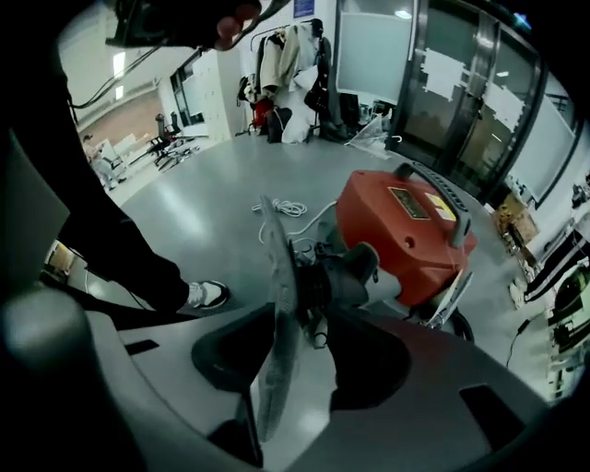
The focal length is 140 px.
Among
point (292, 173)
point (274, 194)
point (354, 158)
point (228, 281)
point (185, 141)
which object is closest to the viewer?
point (228, 281)

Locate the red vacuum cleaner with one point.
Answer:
(406, 235)

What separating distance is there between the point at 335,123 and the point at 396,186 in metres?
1.808

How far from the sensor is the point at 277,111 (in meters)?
1.290

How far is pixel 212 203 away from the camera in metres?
0.840

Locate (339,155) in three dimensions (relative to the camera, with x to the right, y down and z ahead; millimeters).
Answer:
(451, -829, 1304)

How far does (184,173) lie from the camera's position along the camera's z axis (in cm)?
115.5

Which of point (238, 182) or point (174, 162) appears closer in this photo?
point (238, 182)

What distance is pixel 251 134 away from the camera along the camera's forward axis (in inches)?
73.58

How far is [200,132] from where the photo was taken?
2989mm

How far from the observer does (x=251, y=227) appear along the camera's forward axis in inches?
28.01

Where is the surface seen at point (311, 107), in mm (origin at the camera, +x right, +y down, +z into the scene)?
(167, -1445, 1250)

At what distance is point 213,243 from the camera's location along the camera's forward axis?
0.646m

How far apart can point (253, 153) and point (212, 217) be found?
96.2 centimetres

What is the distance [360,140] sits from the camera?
56.19 inches

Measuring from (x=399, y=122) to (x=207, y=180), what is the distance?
91.64 inches

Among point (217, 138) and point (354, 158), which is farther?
point (217, 138)

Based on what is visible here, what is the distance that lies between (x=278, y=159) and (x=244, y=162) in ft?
1.075
